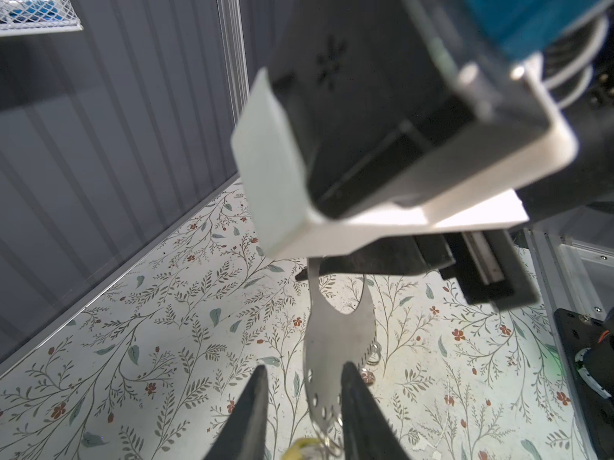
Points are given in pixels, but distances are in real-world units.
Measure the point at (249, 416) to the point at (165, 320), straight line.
approximately 41.4 centimeters
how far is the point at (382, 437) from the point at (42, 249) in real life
approximately 53.5 centimeters
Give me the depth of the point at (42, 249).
approximately 38.9 centimeters
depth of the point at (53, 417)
approximately 31.4 centimeters
